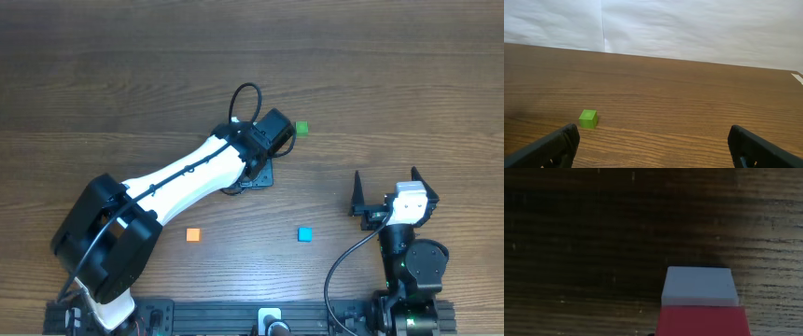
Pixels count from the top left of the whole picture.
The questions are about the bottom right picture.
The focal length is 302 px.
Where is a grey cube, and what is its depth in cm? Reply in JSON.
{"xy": [699, 286], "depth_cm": 10.2}
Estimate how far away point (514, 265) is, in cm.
12.3
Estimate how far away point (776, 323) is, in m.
0.13
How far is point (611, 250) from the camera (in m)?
0.12
